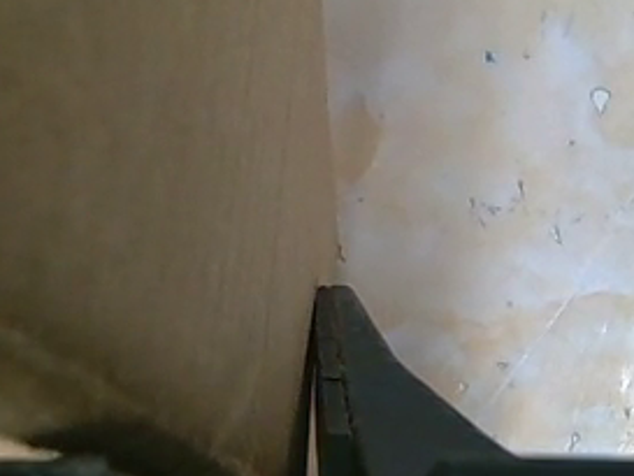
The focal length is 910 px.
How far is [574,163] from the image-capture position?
0.204m

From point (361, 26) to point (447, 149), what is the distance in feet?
0.116

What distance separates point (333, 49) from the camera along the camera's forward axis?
212 millimetres

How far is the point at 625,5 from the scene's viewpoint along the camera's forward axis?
7.93 inches

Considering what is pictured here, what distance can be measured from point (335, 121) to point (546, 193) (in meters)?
0.051

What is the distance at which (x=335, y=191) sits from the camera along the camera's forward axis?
0.212 metres

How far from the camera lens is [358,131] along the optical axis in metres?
0.212

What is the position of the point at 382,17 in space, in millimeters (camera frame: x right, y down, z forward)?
(15, -52, 211)

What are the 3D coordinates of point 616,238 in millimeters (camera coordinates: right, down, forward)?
(66, 0, 202)

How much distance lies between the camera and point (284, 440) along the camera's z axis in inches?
4.15

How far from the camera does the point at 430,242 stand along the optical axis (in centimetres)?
20.9

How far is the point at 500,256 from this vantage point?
0.678 feet

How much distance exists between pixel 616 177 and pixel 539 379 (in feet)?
0.158

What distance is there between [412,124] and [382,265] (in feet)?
0.110

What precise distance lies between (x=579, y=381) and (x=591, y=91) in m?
0.065

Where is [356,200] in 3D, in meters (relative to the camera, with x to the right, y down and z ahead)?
(0.009, -0.009, 0.212)

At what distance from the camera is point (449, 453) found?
0.270 feet

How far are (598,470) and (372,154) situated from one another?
0.586 ft
